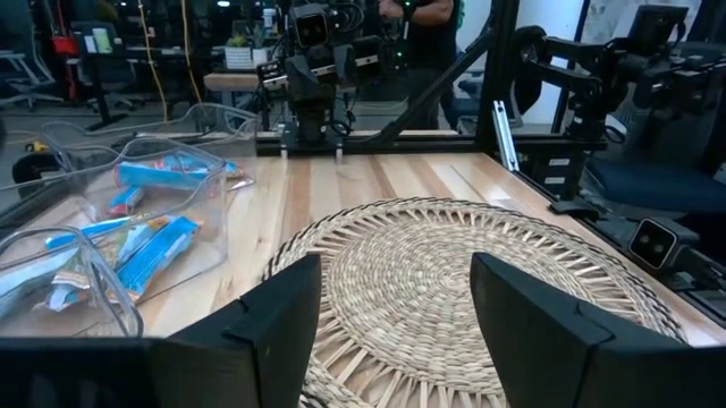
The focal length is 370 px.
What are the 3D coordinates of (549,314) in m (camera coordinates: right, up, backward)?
(0.034, -0.020, -0.068)

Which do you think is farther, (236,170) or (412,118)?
(412,118)

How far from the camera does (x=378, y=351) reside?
28.2 centimetres

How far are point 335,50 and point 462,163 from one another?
326mm

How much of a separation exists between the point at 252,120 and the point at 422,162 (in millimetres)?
317

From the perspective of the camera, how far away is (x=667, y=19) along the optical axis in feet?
2.142

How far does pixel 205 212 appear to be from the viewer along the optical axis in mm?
439

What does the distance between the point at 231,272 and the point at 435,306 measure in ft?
0.683

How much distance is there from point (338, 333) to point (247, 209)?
0.914ft

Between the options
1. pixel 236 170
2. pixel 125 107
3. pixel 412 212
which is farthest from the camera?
pixel 125 107

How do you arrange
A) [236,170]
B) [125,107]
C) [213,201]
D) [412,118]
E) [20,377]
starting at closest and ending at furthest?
[20,377] → [213,201] → [236,170] → [412,118] → [125,107]

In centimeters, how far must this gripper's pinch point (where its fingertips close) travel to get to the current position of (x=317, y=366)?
19.1

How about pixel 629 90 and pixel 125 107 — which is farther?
pixel 125 107

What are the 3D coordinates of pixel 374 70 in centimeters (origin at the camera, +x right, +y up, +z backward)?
(1.4, 20.3, -54.5)

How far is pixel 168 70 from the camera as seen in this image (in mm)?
3915

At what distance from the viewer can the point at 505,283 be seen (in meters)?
0.084

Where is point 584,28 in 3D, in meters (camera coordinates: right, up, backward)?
(1.623, 1.321, -2.687)

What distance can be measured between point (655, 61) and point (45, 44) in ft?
18.617

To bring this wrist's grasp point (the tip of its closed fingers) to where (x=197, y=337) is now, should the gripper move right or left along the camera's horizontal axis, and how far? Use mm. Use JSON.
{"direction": "left", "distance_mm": 38}

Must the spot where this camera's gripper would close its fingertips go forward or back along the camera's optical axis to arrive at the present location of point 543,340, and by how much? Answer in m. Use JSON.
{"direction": "back", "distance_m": 0.039}

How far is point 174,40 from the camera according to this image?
11.981 feet

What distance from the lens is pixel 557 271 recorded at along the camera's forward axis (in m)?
0.381

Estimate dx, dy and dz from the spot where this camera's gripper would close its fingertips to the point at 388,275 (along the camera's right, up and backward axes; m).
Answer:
(0.013, -0.050, -0.262)

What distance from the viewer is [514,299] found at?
8.0cm

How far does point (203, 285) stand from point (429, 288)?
221 mm

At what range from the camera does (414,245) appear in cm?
42.6

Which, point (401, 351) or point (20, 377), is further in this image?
point (401, 351)
